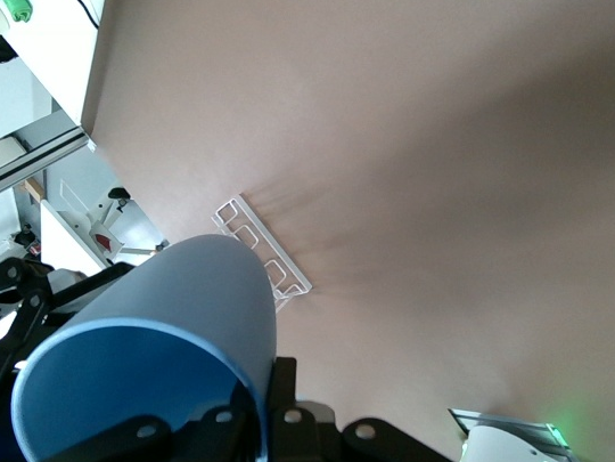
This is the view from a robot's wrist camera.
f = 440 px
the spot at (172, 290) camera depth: 140 millimetres.
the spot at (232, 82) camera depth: 661 millimetres.
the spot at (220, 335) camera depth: 127 millimetres.
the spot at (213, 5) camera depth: 589 millimetres.
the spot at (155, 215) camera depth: 1211 millimetres.
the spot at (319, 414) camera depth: 128 millimetres.
